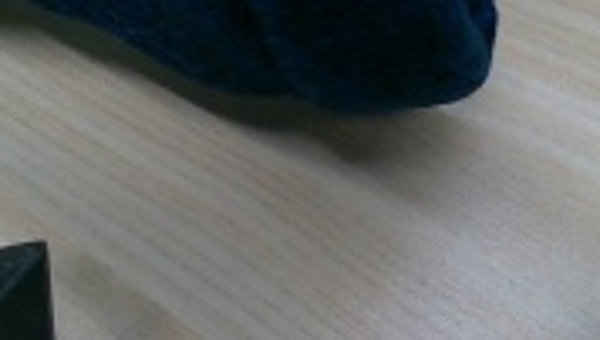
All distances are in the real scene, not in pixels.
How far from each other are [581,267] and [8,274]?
0.08 meters

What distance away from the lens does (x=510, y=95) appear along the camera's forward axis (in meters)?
0.13

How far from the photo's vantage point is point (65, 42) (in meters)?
0.13

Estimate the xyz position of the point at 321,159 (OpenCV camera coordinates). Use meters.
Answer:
(0.004, -0.001, 0.121)

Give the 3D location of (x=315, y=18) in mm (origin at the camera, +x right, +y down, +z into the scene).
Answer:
(2, -20, 97)

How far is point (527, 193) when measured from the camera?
0.388 feet

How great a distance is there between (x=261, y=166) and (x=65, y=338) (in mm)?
40

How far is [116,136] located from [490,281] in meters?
0.07

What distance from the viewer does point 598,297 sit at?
109mm

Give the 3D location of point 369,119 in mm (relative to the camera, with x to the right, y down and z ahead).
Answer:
(12, -8, 126)

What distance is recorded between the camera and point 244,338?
10.4 centimetres

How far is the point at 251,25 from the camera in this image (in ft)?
0.34

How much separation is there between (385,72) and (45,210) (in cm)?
5.7

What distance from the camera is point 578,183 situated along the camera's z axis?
11.9 centimetres

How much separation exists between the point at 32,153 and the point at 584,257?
9.0cm

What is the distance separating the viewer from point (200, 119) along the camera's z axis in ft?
0.41

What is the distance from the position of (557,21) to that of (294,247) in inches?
2.65

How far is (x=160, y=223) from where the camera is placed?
0.375ft
